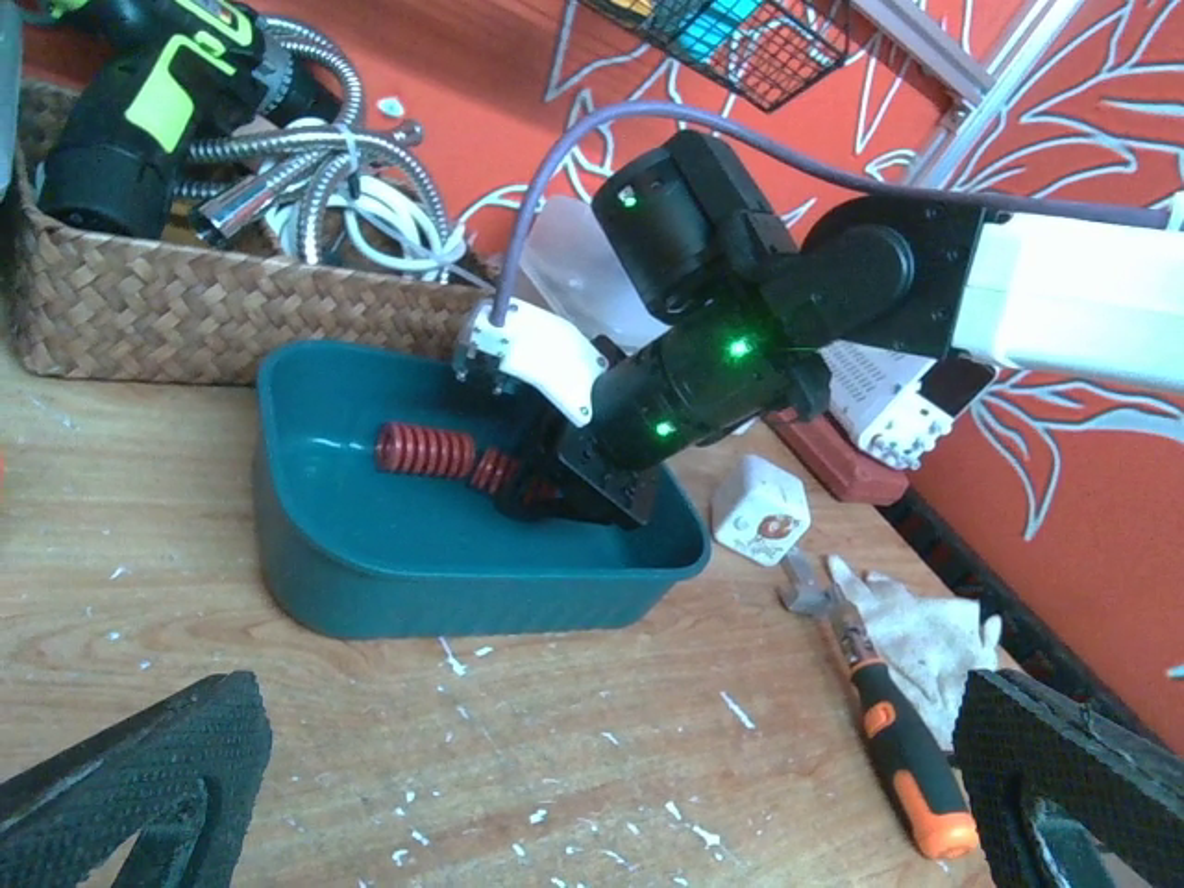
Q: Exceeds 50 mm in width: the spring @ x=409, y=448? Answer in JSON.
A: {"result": false}
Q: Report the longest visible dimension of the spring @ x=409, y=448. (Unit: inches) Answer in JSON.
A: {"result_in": 2.2}
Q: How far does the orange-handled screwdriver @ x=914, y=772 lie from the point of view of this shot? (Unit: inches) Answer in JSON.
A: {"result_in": 16.2}
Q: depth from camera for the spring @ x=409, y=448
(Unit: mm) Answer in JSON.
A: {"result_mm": 415}
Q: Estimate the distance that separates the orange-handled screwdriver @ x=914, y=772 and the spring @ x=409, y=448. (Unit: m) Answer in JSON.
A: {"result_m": 0.345}
